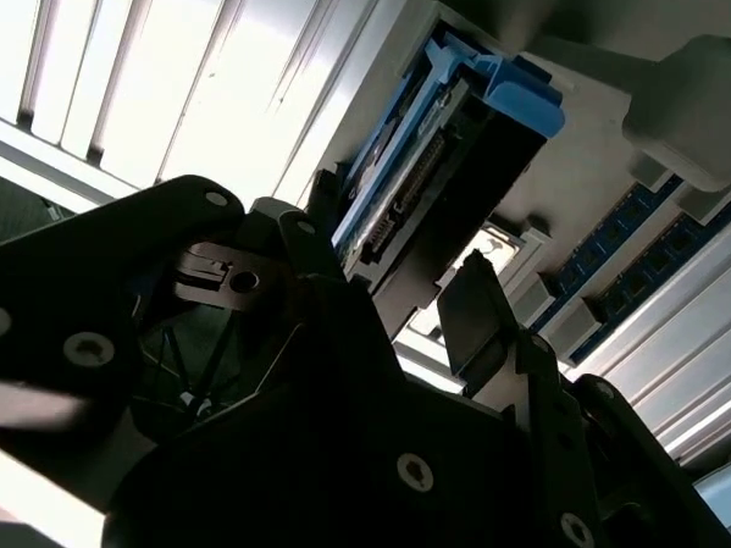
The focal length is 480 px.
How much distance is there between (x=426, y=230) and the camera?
0.12 meters

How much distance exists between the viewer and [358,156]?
257mm

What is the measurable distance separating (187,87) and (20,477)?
0.786 ft

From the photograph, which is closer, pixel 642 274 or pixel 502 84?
pixel 502 84

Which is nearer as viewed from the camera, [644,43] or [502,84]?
[502,84]

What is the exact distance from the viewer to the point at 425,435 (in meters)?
0.07

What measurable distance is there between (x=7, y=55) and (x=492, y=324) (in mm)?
284

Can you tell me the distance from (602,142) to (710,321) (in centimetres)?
15.7

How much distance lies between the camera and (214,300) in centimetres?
10.3

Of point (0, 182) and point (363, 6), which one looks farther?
point (0, 182)

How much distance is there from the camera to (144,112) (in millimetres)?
264

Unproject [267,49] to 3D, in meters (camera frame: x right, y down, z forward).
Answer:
(-0.050, -0.115, 0.245)

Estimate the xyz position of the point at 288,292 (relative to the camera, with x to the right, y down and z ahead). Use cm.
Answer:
(-1.6, 0.4, 10.1)

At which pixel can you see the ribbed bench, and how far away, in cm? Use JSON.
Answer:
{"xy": [186, 79], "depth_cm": 25.4}

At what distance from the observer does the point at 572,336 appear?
298 mm

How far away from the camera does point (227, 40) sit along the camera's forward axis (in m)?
0.24

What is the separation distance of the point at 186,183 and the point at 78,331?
47 mm

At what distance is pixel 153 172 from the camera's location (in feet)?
0.93
